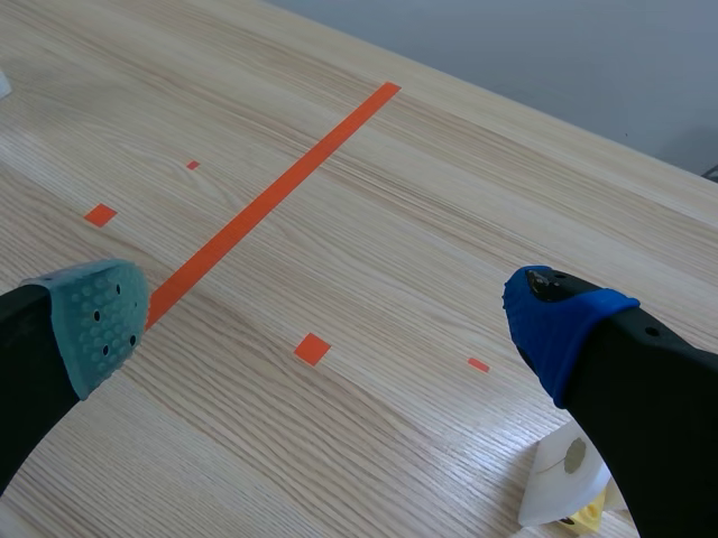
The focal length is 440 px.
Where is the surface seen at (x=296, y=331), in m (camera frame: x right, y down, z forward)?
(-0.050, 0.046, 0.318)

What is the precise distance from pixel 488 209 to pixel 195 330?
0.272 meters

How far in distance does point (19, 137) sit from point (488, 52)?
92.1 centimetres

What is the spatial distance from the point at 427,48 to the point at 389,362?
2.894 feet

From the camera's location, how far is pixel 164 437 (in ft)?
0.879

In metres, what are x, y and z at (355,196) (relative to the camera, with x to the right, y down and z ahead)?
(-0.010, -0.064, 0.399)

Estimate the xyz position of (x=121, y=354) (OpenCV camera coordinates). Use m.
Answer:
(-0.057, 0.020, 0.101)

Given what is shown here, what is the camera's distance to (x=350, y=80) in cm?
50.4

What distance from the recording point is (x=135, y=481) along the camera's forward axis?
0.253 meters

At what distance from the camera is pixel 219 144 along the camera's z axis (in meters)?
0.422

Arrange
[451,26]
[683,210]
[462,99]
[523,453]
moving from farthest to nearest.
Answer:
[451,26], [462,99], [683,210], [523,453]

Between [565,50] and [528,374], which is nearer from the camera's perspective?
[528,374]

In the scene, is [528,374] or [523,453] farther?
[528,374]

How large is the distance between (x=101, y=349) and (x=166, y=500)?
202 mm

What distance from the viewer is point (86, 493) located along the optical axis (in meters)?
0.247

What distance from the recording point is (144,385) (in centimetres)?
28.5

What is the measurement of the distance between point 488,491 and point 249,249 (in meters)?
0.244

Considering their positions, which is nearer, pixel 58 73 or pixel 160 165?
pixel 160 165

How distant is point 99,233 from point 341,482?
0.268 metres

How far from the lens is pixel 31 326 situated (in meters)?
0.077

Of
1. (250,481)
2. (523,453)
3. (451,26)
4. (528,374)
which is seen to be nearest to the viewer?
(250,481)

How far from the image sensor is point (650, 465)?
2.84 inches

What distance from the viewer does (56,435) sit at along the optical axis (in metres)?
0.262
